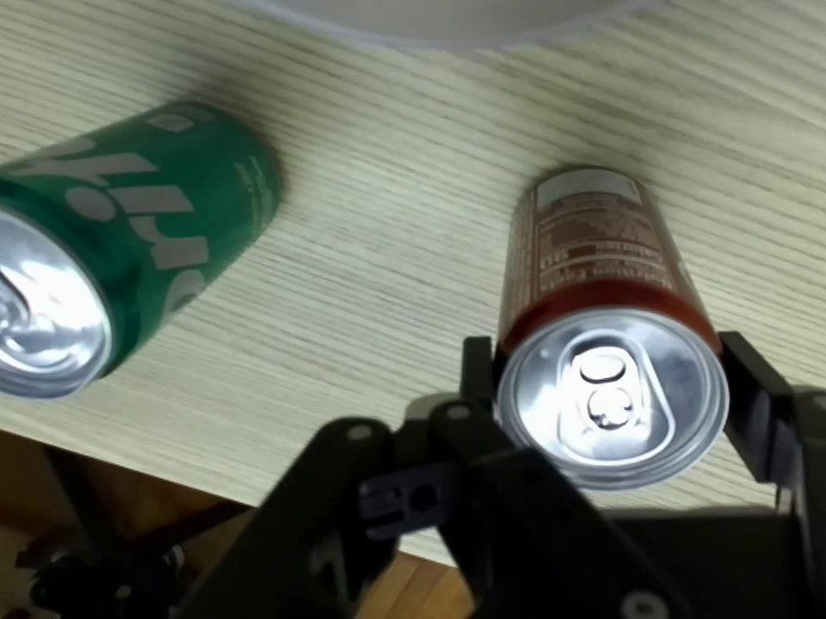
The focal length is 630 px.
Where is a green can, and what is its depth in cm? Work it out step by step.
Pixel: (181, 214)
Opposite edges: (64, 142), (138, 349)
Size in pixels = sqrt((138 - 64)**2 + (349 - 142)**2) = 220 px
Physical size ~ 5.8 cm
Depth = focal length * physical size / size in pixels = 630 * 5.8 / 220 = 16.6 cm
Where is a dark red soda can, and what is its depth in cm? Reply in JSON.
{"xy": [601, 250], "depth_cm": 15.7}
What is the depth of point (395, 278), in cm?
25.4
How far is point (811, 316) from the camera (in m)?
0.247
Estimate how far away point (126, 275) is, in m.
0.150
